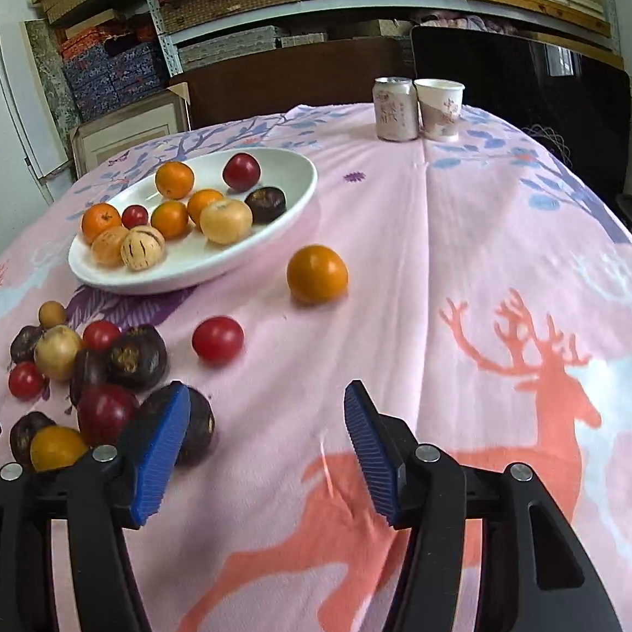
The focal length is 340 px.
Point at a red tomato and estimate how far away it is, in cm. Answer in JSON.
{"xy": [218, 339], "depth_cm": 18.8}
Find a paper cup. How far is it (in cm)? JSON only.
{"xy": [440, 109], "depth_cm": 35.4}
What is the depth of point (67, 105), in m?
1.256
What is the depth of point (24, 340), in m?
0.231
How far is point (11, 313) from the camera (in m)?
0.302
